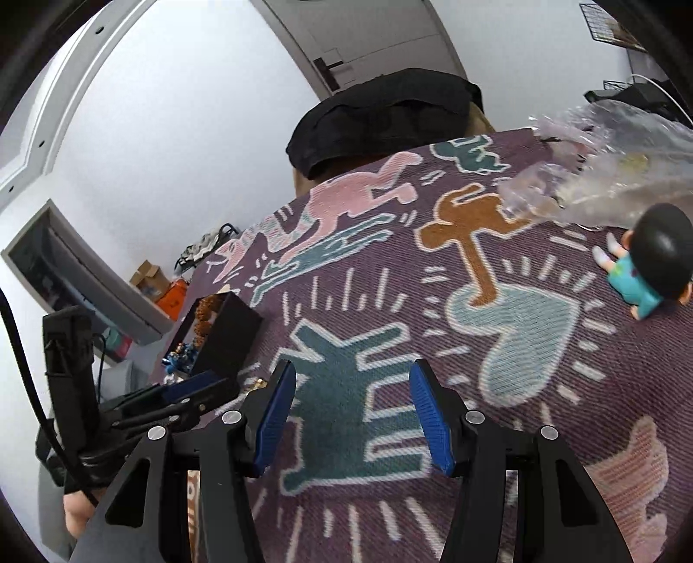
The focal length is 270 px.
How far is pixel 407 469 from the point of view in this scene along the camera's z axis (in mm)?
148

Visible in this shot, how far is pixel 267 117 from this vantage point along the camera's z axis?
1304 millimetres

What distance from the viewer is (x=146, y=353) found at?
2450mm

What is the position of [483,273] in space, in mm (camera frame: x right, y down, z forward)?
(120, -23, 221)

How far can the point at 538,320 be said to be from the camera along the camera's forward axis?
16.8 centimetres

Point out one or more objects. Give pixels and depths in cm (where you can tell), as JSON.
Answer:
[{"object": "box", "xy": [228, 335], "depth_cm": 28.7}, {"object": "brooch", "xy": [259, 383]}]

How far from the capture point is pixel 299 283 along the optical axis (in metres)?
0.348

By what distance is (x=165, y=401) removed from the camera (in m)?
0.188

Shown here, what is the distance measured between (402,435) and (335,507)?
2.93 inches

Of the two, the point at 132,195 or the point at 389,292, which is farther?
the point at 132,195

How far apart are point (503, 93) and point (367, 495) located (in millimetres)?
1512

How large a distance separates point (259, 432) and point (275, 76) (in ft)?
5.723

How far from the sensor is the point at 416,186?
0.369 m

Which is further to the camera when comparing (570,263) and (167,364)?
(167,364)

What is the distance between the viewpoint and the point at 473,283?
8.67 inches

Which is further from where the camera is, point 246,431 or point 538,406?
point 538,406

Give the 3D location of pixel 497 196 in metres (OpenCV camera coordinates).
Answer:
(0.177, -0.123, 0.271)

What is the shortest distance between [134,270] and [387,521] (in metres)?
3.001
